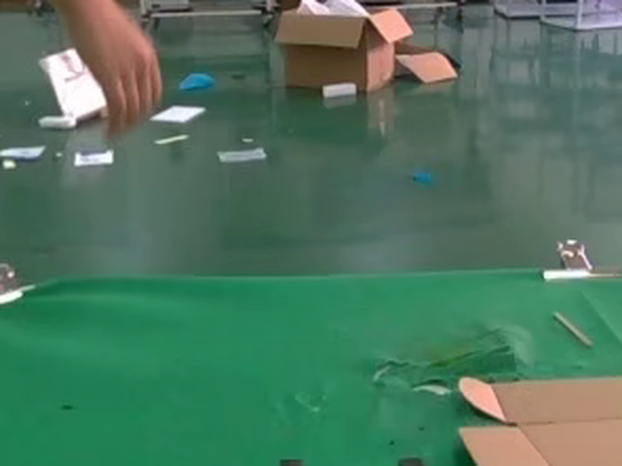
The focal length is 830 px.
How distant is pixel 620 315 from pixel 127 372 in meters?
0.383

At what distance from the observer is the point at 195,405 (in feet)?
1.847

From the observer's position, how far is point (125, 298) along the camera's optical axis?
0.696m

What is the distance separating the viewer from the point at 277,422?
1.780 ft

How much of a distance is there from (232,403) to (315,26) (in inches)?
140.10

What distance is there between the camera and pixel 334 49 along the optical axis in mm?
3948

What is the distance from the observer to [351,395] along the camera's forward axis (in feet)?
1.859

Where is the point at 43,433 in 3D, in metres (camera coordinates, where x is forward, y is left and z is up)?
(0.540, 0.172, -0.128)

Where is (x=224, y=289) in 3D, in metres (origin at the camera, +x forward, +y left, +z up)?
(0.704, 0.073, -0.047)

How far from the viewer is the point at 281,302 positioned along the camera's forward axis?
26.89 inches

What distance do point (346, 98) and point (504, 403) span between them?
348.9 cm

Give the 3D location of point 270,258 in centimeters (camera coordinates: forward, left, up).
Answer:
(244.4, 11.7, -7.2)

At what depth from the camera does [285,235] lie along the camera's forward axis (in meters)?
2.572

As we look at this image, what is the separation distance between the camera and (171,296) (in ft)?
2.292

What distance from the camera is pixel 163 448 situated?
20.59 inches

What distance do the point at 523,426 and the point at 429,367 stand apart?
0.100 m

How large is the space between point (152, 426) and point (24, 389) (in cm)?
10.7
